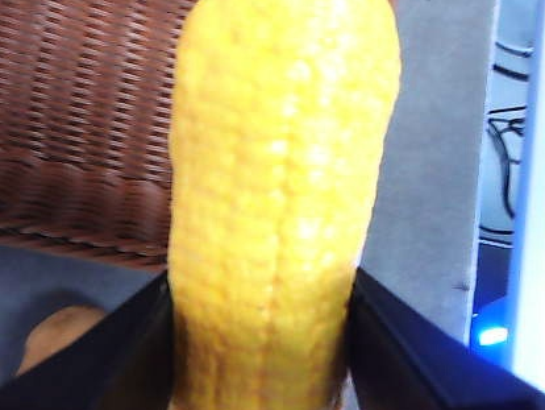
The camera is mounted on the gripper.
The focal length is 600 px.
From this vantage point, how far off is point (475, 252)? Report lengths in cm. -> 39.0 cm
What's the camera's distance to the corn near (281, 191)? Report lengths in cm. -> 9.8 cm
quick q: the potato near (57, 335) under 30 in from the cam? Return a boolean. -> true
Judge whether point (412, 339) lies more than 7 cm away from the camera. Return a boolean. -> true
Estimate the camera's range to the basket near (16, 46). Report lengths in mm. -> 353 mm
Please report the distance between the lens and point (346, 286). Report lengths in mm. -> 111 mm
